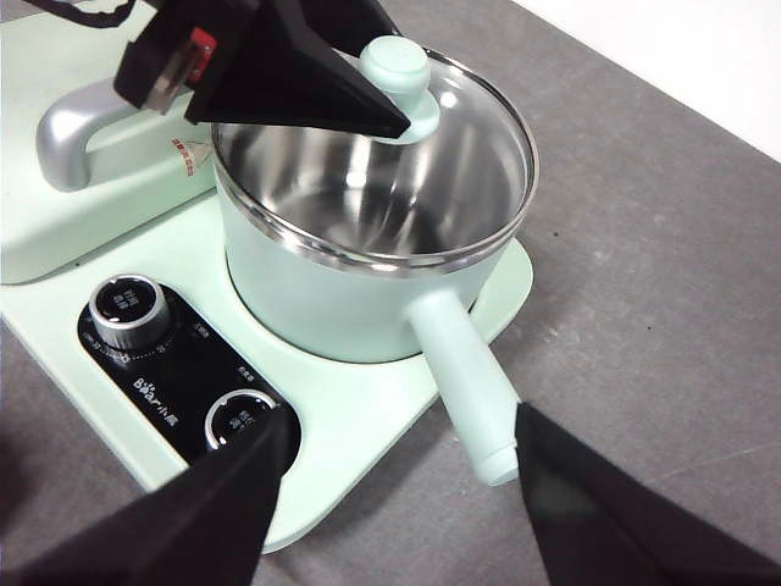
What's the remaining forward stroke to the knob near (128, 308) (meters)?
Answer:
about 0.138 m
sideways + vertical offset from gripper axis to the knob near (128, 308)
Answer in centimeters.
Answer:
13.0 cm to the left / 3.1 cm down
